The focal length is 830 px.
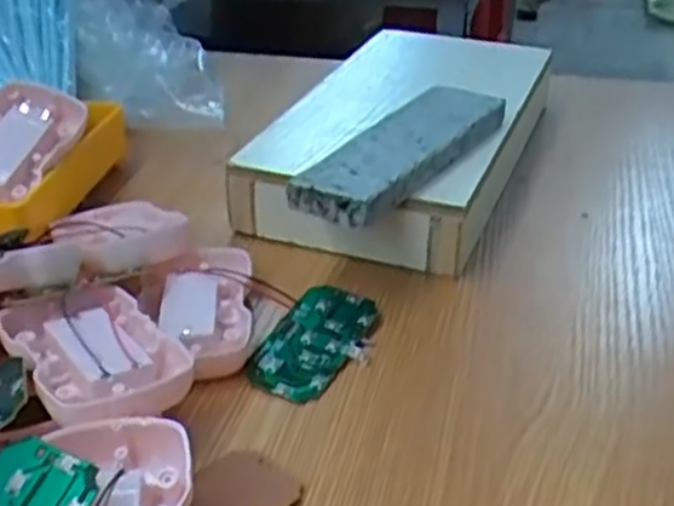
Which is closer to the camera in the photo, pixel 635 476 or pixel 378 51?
pixel 635 476

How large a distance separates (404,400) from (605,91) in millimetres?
460

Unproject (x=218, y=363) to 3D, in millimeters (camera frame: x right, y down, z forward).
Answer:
(-51, 48, 356)

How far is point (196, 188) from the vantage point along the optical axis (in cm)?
55.8

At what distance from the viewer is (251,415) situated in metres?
0.34

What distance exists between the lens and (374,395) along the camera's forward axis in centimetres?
35.3

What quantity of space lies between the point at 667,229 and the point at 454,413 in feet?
0.69

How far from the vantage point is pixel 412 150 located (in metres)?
0.43

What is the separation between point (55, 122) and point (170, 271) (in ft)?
0.43

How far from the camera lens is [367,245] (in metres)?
0.44

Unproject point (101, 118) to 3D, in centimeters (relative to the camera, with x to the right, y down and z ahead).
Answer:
(-15.2, -8.7, 53.3)

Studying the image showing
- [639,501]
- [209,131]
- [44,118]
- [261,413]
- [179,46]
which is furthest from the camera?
[179,46]

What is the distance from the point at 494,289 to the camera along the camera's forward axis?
0.43 m

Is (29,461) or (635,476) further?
(635,476)

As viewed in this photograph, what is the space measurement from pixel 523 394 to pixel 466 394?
25 millimetres

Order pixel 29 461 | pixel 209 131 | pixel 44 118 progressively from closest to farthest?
pixel 29 461
pixel 44 118
pixel 209 131

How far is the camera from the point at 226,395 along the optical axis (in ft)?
1.16

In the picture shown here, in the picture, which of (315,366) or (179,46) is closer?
(315,366)

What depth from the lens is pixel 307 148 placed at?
46.5 centimetres

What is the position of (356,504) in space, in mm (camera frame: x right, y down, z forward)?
(7, 92, 303)

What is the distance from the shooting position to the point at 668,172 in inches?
21.75

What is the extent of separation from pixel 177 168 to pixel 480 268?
22.5 cm

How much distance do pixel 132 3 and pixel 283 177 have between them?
0.906 ft
